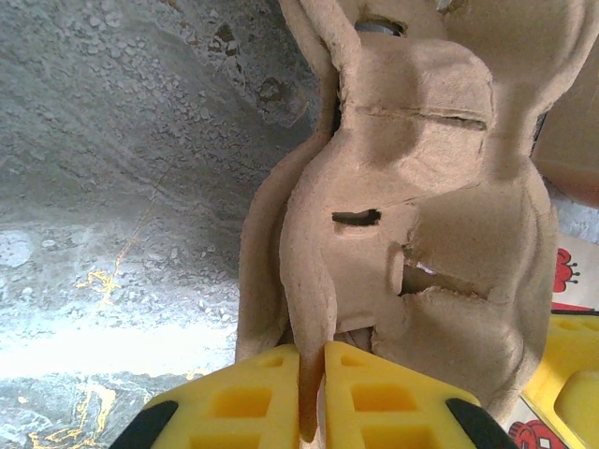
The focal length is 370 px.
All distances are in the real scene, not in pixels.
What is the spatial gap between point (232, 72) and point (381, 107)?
0.056 m

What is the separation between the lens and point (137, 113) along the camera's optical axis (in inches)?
4.08

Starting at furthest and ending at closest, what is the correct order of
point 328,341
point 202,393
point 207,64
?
point 207,64, point 328,341, point 202,393

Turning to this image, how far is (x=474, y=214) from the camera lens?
4.49 inches

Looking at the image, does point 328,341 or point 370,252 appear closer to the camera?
point 328,341

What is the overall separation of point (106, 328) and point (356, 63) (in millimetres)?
109

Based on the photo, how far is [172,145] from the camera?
11.3 cm

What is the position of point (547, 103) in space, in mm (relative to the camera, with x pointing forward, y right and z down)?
(102, 68, -34)

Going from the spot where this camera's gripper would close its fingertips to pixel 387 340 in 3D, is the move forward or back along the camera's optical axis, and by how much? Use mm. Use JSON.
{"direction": "forward", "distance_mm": 30}

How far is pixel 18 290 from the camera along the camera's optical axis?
9.9 cm

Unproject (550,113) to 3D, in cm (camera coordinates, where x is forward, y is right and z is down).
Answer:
(29.2, 19.8, -9.0)

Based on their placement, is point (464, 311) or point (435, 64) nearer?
point (435, 64)

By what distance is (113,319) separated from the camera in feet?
0.389

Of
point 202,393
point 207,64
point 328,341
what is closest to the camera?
point 202,393

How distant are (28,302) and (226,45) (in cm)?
9.5

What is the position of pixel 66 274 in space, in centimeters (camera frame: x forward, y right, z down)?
(10.5, -6.9, 1.4)

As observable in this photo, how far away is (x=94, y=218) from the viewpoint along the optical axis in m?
0.105

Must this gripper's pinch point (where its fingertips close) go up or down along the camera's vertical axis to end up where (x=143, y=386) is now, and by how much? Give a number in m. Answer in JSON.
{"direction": "down", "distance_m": 0.024}

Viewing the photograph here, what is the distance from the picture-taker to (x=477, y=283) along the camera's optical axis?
0.117m

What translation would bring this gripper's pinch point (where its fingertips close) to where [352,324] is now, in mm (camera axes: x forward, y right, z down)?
(22, 14, -4)

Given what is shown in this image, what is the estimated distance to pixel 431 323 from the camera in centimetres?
12.1

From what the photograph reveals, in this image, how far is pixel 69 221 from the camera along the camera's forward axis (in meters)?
0.101

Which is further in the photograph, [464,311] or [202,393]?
[464,311]

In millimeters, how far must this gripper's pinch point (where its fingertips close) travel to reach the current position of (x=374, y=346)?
38

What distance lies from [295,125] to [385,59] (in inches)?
2.30

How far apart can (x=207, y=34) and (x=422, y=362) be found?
0.124 meters

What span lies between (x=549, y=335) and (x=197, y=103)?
148 mm
